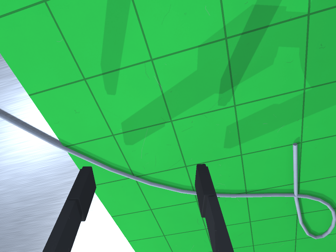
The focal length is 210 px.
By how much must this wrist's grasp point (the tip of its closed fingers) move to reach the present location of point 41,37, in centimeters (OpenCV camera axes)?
(-6.1, -9.0, -2.3)

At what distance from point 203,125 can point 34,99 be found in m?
0.126

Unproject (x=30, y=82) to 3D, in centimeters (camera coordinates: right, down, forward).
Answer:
(-9.4, -3.0, 14.8)

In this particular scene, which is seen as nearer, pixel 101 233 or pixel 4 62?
pixel 4 62

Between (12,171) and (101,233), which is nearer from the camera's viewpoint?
(12,171)

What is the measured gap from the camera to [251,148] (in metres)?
0.177

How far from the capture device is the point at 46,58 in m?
0.139

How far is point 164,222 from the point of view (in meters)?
0.231

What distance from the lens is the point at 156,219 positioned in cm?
22.8

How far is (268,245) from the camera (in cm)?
25.4

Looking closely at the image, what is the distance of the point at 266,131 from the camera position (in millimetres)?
168

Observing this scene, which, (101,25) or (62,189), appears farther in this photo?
(62,189)

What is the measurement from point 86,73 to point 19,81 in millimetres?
48

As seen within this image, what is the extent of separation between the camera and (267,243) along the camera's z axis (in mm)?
252

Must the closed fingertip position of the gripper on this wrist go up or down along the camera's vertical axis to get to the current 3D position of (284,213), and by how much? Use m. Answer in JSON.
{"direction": "down", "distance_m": 0.054}

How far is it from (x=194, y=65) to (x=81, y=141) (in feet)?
0.352

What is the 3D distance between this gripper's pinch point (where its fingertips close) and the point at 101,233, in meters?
0.137

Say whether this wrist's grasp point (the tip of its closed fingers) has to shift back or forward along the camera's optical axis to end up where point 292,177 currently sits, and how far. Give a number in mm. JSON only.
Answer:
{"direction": "forward", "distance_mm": 40}

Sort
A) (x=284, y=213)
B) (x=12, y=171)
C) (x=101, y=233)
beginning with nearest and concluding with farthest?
(x=12, y=171)
(x=284, y=213)
(x=101, y=233)

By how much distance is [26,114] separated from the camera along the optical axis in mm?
161

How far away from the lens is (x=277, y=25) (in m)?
0.128

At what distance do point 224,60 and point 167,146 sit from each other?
0.260ft

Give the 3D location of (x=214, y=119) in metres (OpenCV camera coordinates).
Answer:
(0.035, -0.005, 0.163)

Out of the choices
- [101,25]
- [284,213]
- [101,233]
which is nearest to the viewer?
[101,25]

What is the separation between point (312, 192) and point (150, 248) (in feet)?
0.617

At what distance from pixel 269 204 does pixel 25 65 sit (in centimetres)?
24.0

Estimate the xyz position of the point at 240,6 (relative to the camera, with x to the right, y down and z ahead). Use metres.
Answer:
(0.041, -0.068, 0.123)
